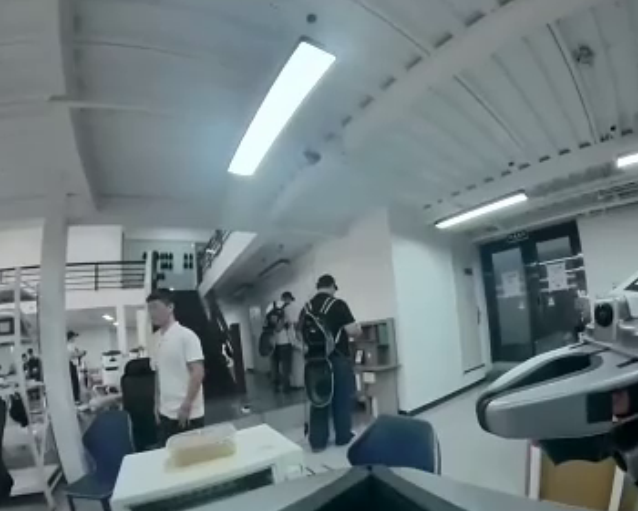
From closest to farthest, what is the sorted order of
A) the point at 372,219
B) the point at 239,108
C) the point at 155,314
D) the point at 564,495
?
the point at 564,495 < the point at 155,314 < the point at 239,108 < the point at 372,219

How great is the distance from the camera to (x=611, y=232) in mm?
2922

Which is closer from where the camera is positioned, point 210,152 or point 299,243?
point 210,152

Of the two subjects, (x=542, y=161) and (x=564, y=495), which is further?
(x=542, y=161)

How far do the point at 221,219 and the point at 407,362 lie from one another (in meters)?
3.02

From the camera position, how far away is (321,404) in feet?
8.36

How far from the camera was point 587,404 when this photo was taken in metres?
0.09

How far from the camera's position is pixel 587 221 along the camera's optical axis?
326.3 cm

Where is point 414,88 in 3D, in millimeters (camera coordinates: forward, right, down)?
(1827, 617, -1205)

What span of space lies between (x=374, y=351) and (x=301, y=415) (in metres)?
1.37

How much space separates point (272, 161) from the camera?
289.0 cm

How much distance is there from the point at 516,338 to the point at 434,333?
2053 millimetres

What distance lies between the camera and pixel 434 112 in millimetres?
2242

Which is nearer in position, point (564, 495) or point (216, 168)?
point (564, 495)

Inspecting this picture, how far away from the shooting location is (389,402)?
3.07 meters

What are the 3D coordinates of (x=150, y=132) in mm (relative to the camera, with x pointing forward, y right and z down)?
(2230, -1412, -1085)

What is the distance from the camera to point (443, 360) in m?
3.64

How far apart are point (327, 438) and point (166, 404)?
66.79 inches

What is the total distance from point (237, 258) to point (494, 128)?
13.614ft

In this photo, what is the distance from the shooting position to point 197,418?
1.64 meters

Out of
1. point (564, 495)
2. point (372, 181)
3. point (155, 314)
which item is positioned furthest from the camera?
point (372, 181)

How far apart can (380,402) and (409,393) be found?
428 mm

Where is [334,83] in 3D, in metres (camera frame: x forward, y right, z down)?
(1.989, 0.079, -1.275)
